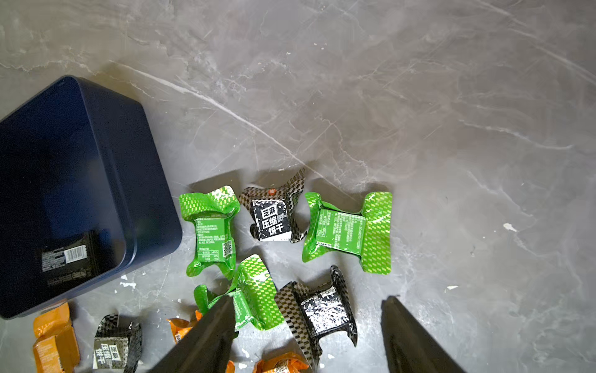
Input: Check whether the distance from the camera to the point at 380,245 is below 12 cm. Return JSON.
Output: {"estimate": false}
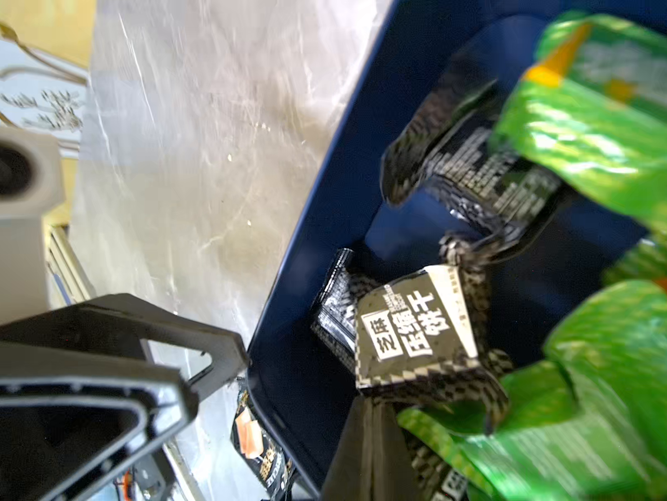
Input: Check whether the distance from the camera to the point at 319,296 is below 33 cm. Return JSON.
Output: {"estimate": true}
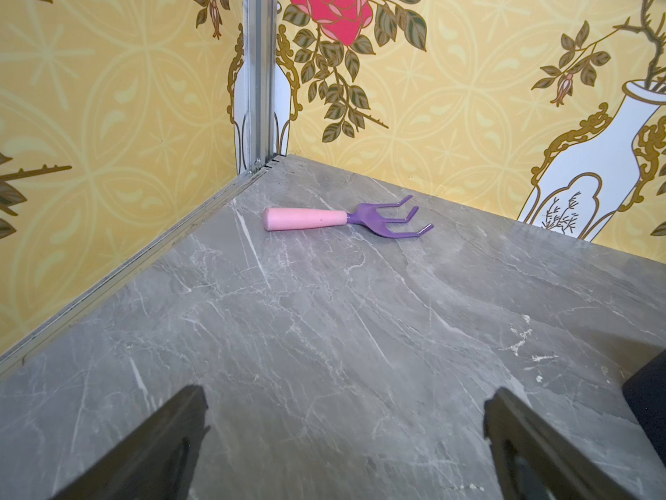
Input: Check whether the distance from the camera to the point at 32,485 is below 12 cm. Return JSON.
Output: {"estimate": false}
